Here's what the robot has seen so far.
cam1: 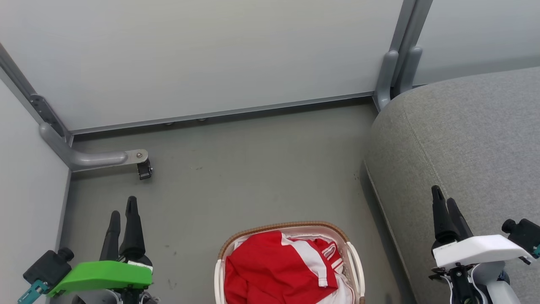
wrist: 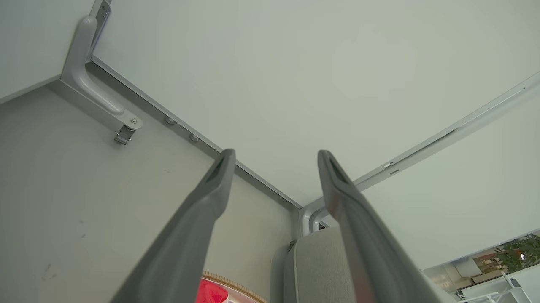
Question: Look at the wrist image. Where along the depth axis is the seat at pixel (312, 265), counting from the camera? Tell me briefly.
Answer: Looks like 58.9 centimeters.

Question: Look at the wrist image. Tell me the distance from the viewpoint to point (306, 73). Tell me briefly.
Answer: 60.1 centimeters, roughly.

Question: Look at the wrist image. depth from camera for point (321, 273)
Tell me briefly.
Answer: 55.5 centimeters or so.

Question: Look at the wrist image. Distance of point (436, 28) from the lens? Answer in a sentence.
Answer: That's 49.1 centimeters.

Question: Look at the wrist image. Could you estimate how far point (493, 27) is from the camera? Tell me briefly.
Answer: Roughly 46.7 centimeters from the viewpoint.

